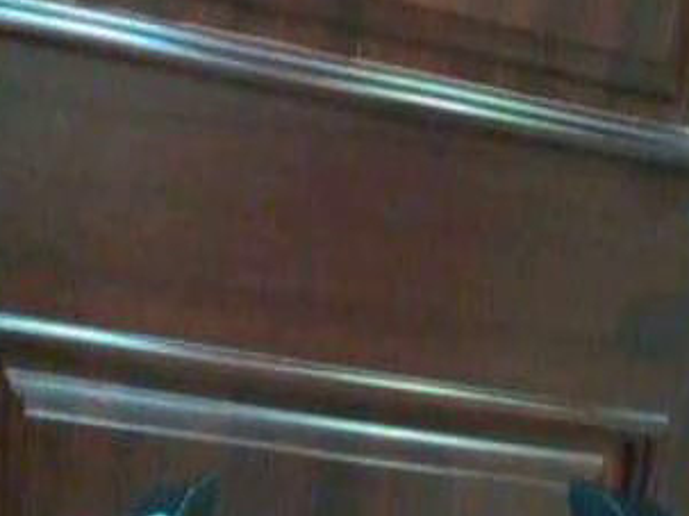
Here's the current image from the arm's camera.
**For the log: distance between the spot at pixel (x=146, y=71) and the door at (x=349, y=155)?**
11.4 cm

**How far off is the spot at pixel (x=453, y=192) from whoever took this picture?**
42.2 cm

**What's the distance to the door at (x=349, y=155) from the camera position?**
41.3 cm

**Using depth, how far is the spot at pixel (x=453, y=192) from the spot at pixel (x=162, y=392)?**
18.8 cm

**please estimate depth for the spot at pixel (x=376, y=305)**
43.0 cm

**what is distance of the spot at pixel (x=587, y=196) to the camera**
42.8 cm

